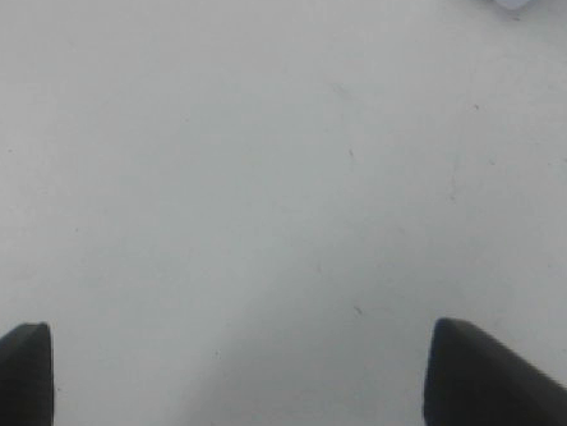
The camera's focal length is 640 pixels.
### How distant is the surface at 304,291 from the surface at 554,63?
19.7 centimetres

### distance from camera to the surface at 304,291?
32.7 centimetres

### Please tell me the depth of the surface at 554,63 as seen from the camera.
37.6 centimetres

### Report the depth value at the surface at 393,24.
36.0 centimetres

